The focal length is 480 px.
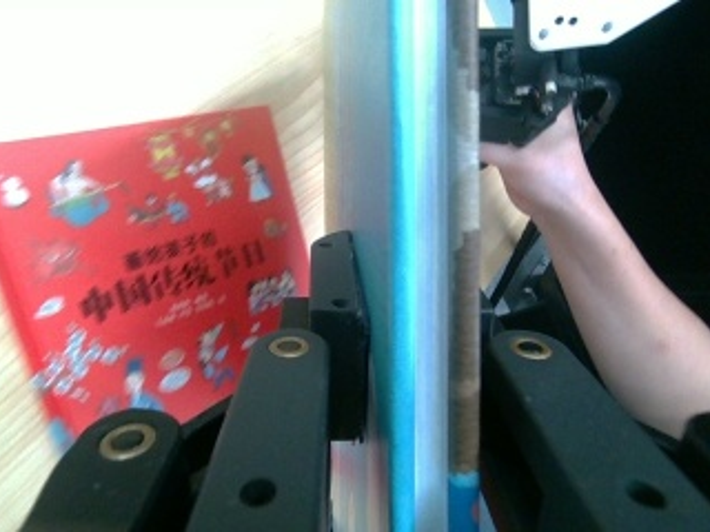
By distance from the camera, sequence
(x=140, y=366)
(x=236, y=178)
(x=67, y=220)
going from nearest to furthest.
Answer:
(x=67, y=220) → (x=140, y=366) → (x=236, y=178)

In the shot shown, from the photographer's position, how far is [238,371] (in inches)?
11.70

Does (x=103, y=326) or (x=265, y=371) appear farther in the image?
(x=103, y=326)

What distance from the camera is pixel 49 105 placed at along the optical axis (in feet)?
0.810

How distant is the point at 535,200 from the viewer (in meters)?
0.344

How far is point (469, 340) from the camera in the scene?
65mm

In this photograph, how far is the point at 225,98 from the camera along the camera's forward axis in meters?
0.308

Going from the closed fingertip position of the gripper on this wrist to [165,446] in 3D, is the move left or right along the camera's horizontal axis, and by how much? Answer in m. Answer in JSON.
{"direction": "left", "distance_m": 0.027}

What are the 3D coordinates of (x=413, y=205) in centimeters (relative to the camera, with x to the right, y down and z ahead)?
(0.7, -0.8, 6.3)

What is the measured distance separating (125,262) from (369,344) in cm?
21.9

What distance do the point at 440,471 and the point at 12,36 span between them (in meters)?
0.293

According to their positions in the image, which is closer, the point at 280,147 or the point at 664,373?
the point at 280,147

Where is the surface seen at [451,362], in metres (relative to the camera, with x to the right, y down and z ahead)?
(0.013, 0.013, 0.064)

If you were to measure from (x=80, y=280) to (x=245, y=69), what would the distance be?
0.561 feet

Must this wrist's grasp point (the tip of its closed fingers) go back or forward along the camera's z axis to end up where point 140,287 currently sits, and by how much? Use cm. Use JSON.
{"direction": "forward", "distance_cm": 15.1}

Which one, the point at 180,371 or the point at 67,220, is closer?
the point at 67,220

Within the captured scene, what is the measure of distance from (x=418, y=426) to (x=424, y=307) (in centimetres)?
1.6

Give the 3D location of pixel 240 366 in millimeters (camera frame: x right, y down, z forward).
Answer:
(-72, 63, 298)

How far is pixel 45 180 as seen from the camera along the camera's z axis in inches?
9.26

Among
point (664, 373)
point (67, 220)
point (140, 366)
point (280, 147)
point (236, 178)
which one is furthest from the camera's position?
point (664, 373)

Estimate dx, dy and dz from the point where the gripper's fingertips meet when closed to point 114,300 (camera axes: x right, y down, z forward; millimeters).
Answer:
(-135, 17, 142)

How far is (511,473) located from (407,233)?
3.8cm

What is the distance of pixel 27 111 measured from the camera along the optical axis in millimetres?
241

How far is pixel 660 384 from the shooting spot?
0.396 meters

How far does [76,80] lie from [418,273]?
0.270 meters

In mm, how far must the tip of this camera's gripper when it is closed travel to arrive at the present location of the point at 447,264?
49

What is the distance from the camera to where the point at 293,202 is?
325 millimetres
